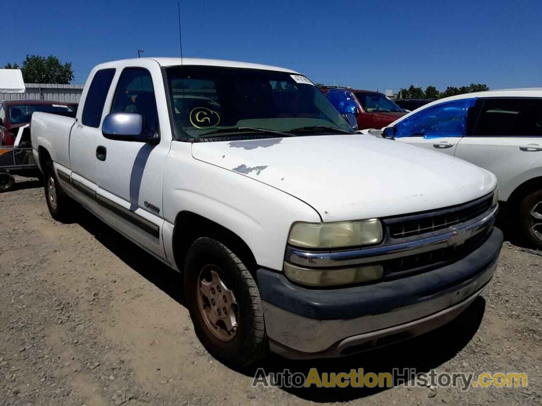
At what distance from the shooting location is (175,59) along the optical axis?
3424mm

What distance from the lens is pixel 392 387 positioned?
2.53 m

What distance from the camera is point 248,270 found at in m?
2.30

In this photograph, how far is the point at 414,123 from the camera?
5945 millimetres

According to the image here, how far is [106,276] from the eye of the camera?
3982 millimetres

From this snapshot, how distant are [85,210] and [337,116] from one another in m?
3.84

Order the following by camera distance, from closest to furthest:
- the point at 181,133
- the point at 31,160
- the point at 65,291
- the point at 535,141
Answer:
the point at 181,133
the point at 65,291
the point at 535,141
the point at 31,160

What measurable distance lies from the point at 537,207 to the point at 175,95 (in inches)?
156

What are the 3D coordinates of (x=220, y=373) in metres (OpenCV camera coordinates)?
(-0.31, 1.04, 2.62)

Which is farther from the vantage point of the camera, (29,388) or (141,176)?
(141,176)

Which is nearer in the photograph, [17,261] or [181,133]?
[181,133]

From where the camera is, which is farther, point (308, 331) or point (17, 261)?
point (17, 261)

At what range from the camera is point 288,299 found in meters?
2.01

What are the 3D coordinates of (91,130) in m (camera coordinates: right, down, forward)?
(-1.69, -0.69, 4.05)

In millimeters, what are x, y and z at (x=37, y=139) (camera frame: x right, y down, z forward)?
(-3039, -831, 5613)

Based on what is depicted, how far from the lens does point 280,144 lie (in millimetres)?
2811

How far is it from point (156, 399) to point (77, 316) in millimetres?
1221

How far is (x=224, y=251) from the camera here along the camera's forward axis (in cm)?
238

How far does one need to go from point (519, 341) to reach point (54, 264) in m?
4.09

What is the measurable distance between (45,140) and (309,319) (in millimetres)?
4617

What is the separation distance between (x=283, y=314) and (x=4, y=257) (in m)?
3.65

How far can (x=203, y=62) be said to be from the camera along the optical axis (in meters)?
3.46

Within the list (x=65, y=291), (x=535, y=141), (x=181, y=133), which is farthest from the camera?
(x=535, y=141)
